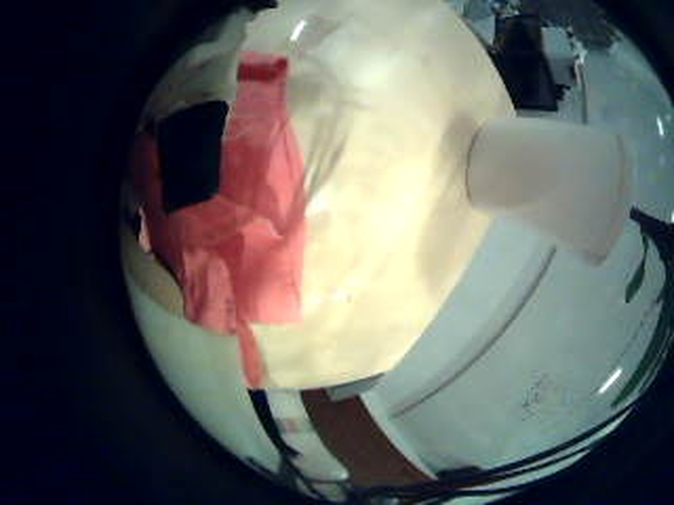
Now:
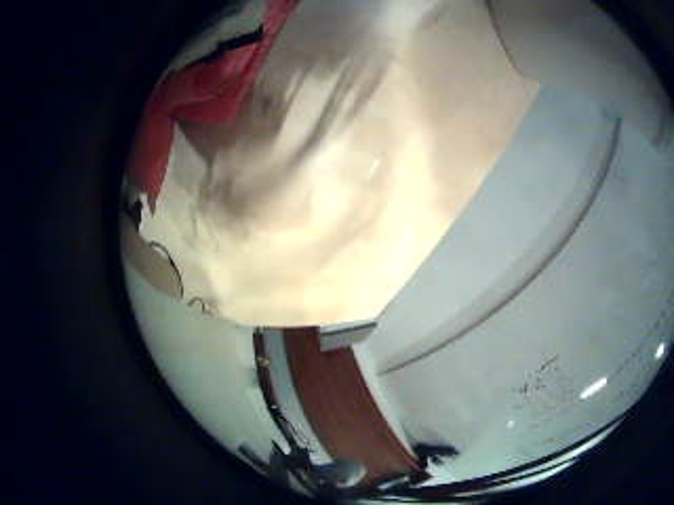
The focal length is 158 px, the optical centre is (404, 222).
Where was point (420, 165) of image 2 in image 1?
[424, 289]
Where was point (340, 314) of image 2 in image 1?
[371, 370]
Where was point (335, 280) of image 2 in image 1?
[375, 351]
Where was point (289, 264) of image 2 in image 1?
[352, 349]
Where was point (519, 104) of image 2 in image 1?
[483, 226]
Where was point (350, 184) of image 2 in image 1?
[391, 309]
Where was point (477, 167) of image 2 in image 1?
[456, 273]
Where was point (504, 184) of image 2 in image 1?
[482, 242]
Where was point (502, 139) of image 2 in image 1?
[471, 252]
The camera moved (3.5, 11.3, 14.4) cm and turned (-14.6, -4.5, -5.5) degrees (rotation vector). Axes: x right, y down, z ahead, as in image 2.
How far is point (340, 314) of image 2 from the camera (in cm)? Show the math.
Same point in image 1: (371, 370)
Lens distortion: too large to triangulate
Depth ≈ 27.4 cm
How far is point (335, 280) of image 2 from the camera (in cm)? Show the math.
Same point in image 1: (375, 351)
Lens distortion: too large to triangulate
Depth ≈ 20.5 cm
